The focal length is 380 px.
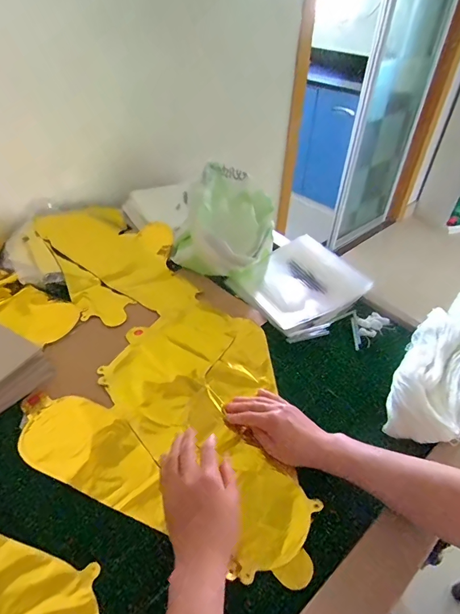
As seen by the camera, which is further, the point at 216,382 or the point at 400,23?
the point at 400,23

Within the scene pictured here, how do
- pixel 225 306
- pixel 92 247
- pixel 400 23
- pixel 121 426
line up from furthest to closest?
1. pixel 400 23
2. pixel 92 247
3. pixel 225 306
4. pixel 121 426

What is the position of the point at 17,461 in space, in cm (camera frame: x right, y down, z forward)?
(-27.2, 19.7, 48.3)

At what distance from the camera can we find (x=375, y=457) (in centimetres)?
45.3

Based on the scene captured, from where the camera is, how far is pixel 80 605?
1.230ft

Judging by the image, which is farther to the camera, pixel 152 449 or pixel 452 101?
pixel 452 101

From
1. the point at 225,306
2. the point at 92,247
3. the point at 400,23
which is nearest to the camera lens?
the point at 225,306

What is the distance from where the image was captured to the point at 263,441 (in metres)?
0.503

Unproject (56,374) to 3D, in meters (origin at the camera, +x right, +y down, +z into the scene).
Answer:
(-0.269, 0.104, 0.584)

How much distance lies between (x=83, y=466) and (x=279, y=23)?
1453 millimetres

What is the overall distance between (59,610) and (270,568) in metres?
0.216

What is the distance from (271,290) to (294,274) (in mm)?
59

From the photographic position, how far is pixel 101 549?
416 millimetres

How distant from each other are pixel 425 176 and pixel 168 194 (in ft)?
5.957

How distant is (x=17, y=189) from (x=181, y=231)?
409 millimetres

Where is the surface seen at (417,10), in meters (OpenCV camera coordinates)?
(0.906, -1.430, 1.823)

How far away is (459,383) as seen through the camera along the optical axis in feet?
1.842

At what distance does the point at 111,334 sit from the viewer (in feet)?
2.120

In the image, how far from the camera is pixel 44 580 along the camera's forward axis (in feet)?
1.280

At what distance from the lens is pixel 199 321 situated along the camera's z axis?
0.703 m

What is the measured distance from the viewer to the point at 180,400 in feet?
1.821

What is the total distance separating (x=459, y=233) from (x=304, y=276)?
2.130 meters
